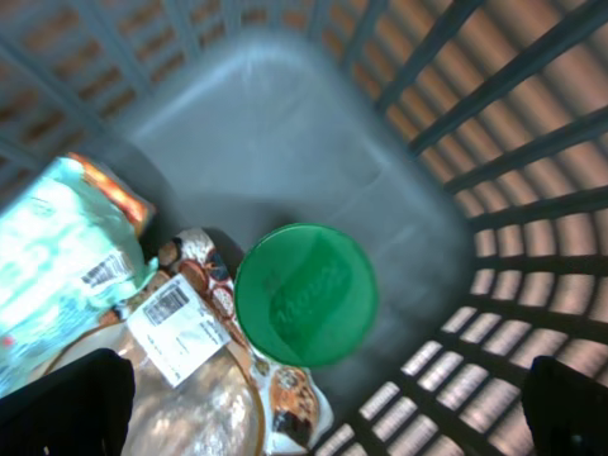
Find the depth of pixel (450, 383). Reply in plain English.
207 mm, roughly.
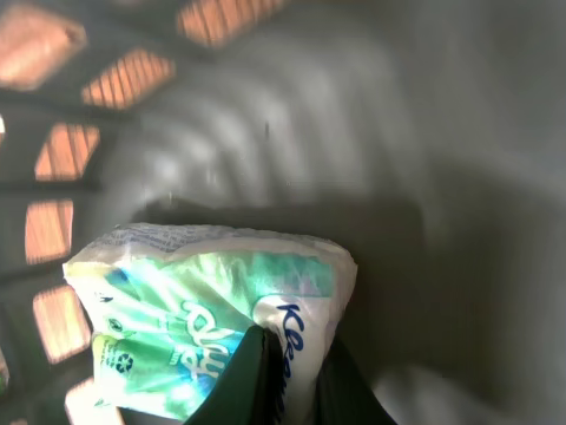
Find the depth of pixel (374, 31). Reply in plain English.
89 mm, roughly.
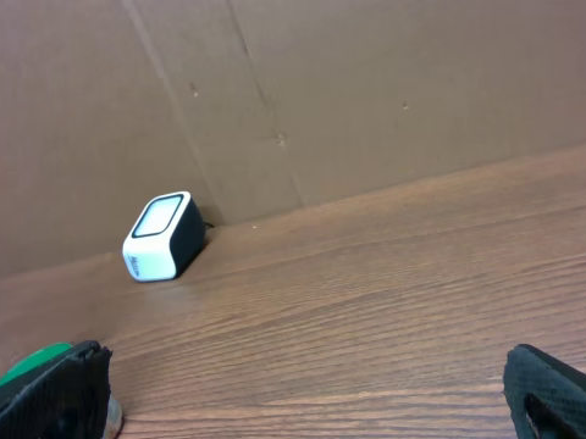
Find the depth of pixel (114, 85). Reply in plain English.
634 mm, roughly.
